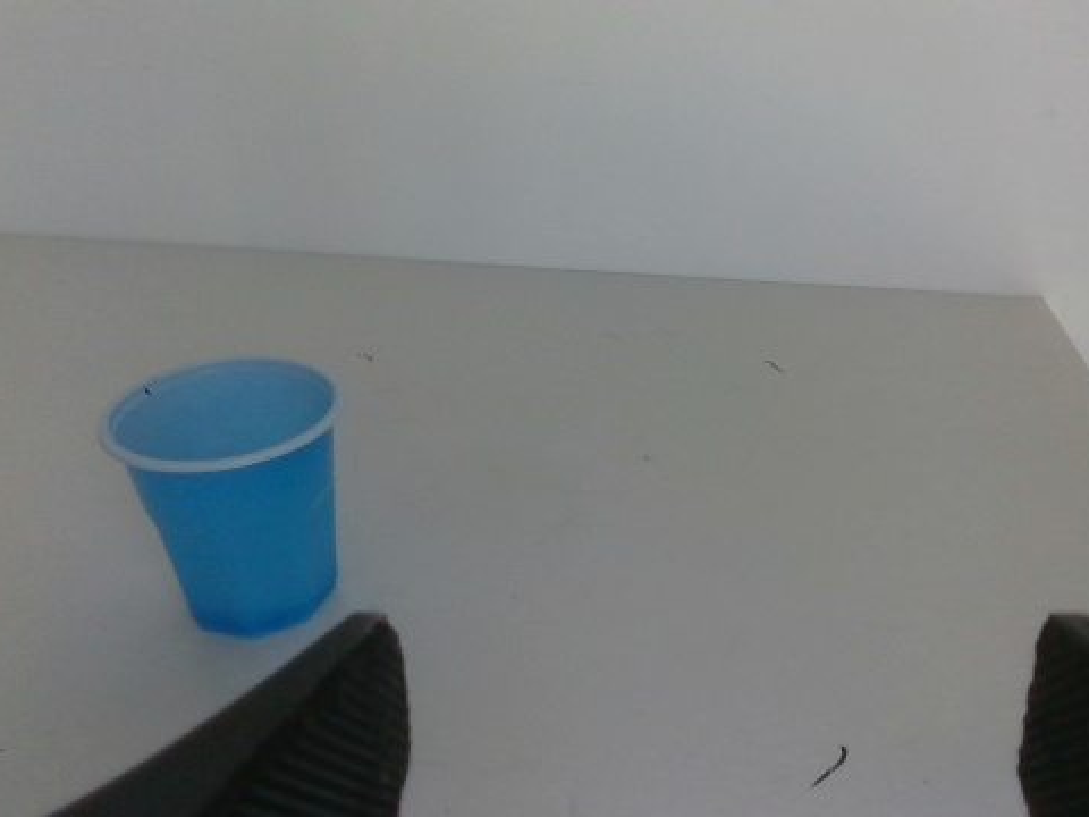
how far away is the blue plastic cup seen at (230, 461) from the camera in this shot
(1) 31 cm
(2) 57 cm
(1)
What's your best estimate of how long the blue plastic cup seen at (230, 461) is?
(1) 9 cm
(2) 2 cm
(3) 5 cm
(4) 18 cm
(1)
